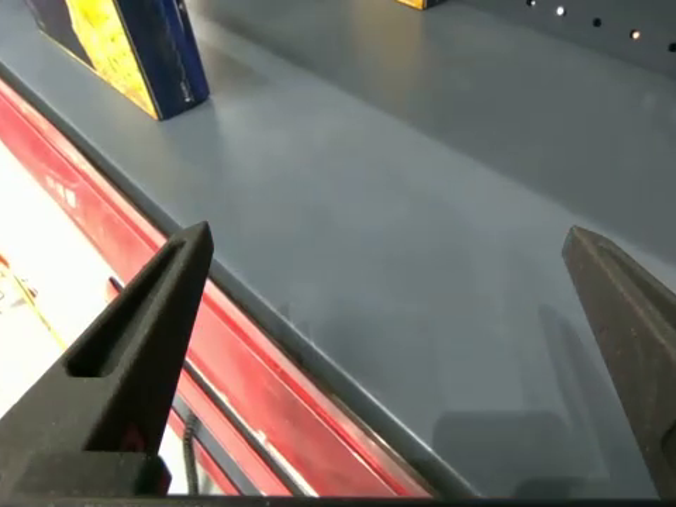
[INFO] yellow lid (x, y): Not in frame.
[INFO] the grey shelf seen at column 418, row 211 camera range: 8 inches.
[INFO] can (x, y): No can in this image.
